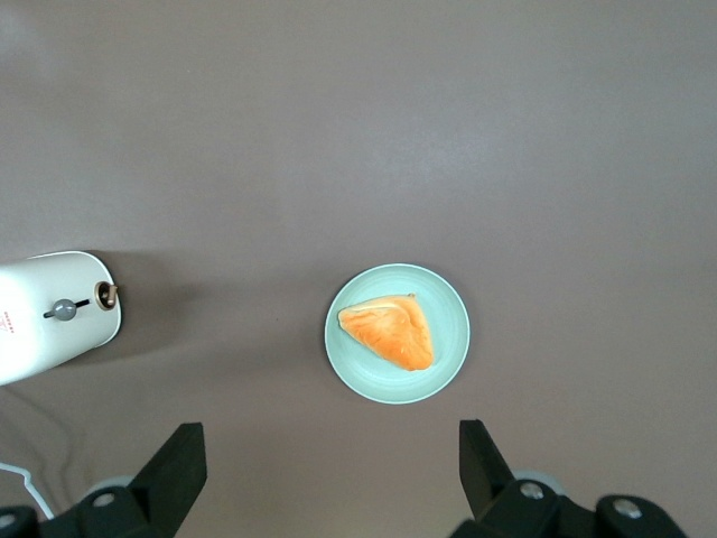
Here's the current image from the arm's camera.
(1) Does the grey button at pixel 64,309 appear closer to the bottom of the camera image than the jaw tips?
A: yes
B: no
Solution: B
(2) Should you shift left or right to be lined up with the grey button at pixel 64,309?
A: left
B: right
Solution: A
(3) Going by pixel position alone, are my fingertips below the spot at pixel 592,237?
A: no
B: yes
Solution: B
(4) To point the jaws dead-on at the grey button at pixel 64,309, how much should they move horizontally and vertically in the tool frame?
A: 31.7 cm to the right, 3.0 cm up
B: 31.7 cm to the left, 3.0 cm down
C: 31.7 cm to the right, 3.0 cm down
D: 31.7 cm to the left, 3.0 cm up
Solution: B
